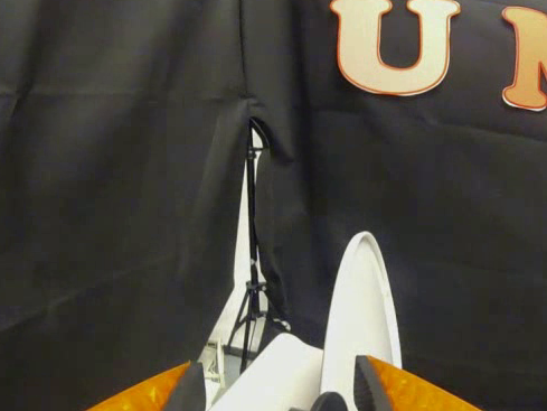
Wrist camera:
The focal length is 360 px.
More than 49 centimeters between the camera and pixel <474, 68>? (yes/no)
yes
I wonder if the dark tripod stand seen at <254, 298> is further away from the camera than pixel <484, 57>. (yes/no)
yes
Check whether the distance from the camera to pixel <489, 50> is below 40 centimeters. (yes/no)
no
